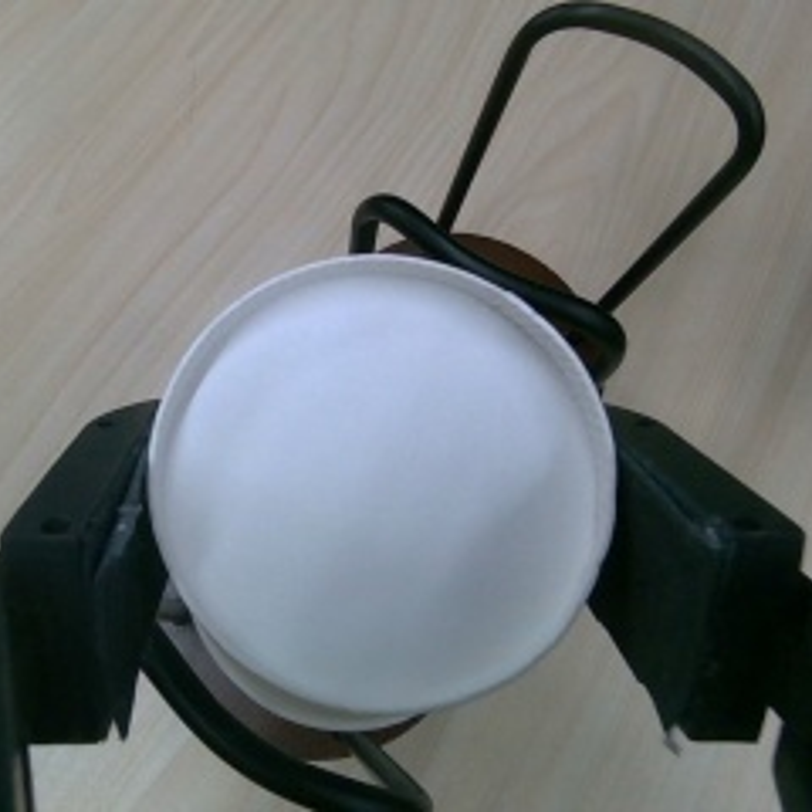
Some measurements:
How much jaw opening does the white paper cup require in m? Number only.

0.052

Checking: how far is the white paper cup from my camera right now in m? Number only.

0.083

